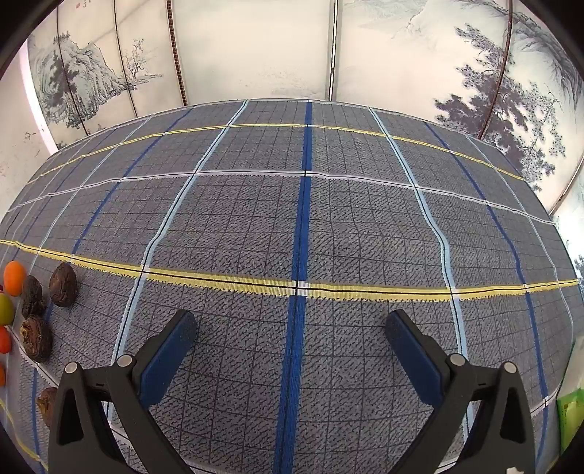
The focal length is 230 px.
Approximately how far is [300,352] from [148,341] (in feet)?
0.233

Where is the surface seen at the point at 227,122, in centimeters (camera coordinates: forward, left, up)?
(26.2, 8.5, 17.0)

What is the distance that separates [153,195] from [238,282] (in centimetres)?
12.7

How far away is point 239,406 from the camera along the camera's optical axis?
0.281 ft

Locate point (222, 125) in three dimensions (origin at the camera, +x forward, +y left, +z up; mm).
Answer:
(256, 89, 162)

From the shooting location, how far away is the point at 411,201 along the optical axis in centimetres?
16.8

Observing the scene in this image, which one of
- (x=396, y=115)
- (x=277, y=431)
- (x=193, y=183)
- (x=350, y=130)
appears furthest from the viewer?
(x=396, y=115)

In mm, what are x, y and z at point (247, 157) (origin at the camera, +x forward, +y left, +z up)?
(203, 41, 88)

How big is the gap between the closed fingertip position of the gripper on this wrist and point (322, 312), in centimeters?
2.1

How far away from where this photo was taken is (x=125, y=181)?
193 millimetres

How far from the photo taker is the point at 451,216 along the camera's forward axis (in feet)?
0.526

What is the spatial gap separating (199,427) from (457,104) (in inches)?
31.15

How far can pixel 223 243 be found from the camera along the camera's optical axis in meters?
0.142

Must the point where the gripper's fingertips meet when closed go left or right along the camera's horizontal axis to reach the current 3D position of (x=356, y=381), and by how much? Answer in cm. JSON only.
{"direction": "right", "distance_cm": 3.1}

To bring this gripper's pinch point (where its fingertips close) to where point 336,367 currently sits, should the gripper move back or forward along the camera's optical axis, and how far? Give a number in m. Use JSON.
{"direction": "back", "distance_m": 0.032}

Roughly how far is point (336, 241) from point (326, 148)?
0.121 meters

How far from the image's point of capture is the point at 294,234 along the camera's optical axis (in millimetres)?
146

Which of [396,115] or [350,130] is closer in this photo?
[350,130]

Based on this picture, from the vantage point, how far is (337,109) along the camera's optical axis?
0.293 m

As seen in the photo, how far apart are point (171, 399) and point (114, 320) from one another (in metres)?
0.065

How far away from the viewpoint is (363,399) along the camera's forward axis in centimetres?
8.7

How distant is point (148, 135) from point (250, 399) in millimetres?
366

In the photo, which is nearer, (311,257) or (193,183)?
(311,257)

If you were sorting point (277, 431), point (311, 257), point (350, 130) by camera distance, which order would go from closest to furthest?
point (277, 431), point (311, 257), point (350, 130)

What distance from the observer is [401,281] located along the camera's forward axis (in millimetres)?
125

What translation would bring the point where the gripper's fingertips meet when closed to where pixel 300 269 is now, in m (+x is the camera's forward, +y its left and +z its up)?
(0.001, -0.004, 0.024)
